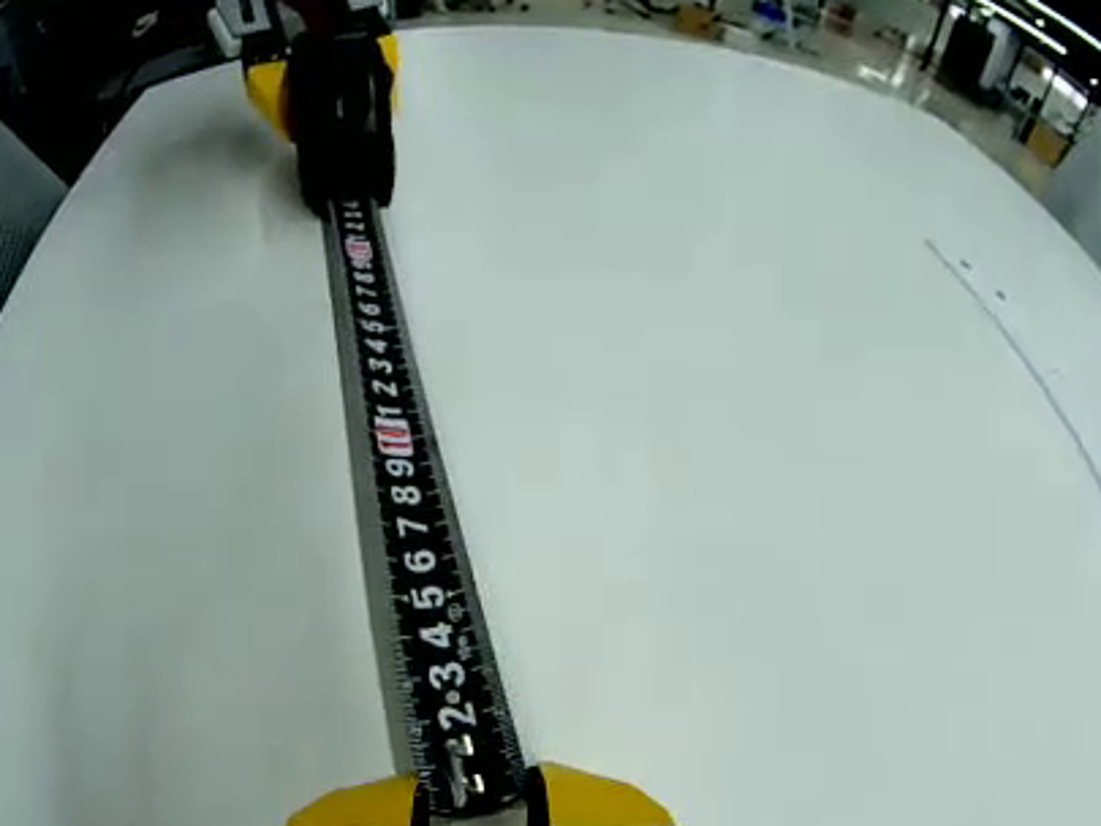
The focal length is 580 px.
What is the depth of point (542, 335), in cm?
19.9
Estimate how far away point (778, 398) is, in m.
0.182
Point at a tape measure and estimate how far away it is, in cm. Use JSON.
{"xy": [433, 637], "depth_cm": 13.5}
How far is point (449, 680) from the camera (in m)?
0.128
